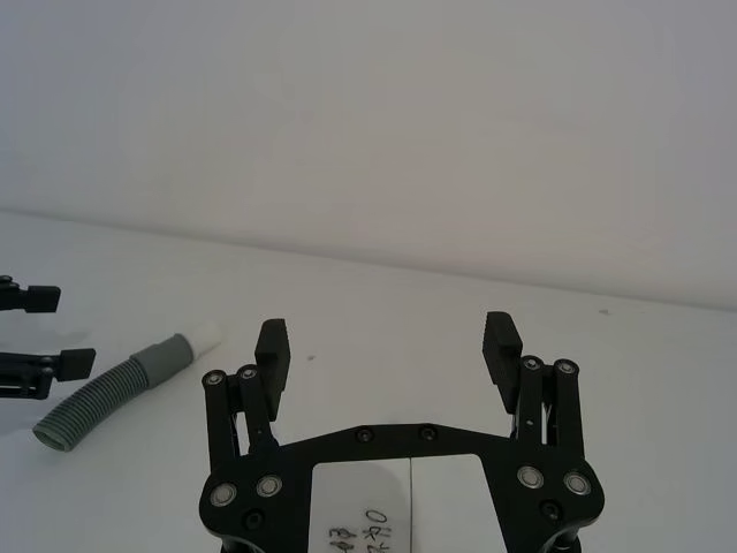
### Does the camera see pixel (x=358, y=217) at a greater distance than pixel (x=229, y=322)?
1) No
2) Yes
2) Yes

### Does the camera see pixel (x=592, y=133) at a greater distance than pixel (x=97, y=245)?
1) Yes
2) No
2) No

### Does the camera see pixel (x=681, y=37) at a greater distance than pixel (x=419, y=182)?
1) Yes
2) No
2) No

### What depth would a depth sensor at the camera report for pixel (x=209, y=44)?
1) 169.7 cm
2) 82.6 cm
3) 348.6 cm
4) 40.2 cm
4) 40.2 cm

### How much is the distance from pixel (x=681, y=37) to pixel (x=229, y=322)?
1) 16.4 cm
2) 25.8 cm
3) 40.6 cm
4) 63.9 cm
3) 40.6 cm

